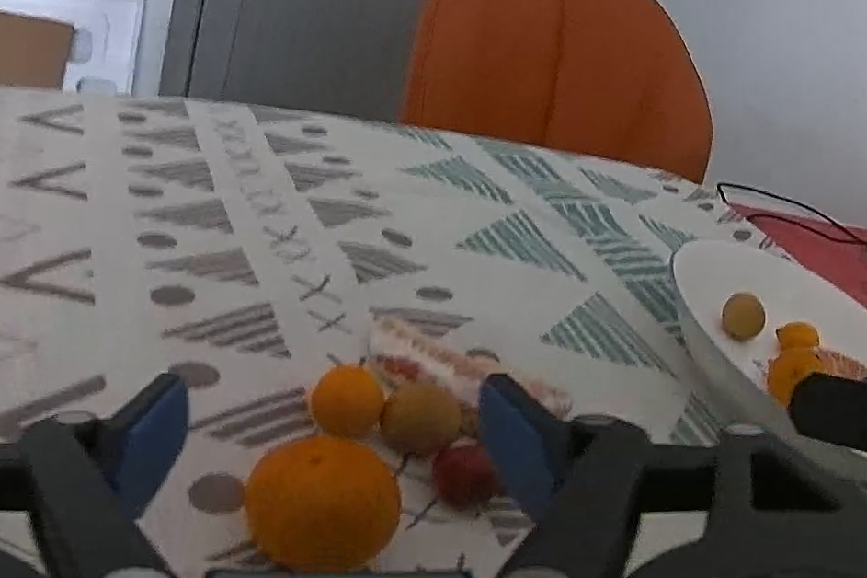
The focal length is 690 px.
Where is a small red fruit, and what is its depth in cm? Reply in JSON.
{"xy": [465, 473], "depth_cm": 20.8}
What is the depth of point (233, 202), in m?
0.354
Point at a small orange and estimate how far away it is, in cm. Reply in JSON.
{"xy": [347, 399], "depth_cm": 22.4}
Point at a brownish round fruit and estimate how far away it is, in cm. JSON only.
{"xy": [421, 418], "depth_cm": 22.3}
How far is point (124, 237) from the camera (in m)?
0.302
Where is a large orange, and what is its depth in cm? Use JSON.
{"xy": [325, 503], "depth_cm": 16.9}
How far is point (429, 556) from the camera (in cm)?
19.4
